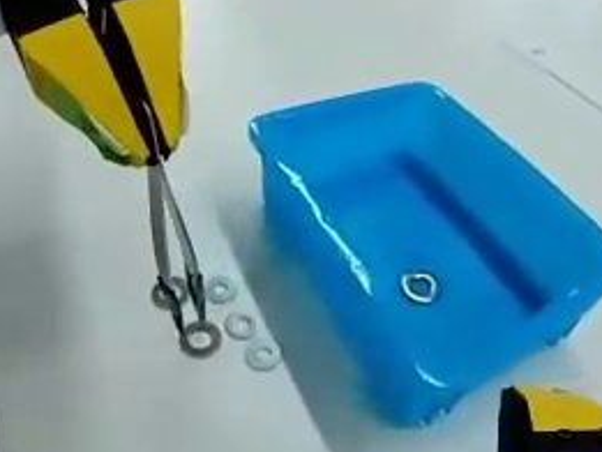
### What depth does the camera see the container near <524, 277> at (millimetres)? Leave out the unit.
238

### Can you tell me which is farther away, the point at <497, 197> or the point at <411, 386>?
point at <497, 197>

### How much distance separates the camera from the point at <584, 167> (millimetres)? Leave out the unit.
318

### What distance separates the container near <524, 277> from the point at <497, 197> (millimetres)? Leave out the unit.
46

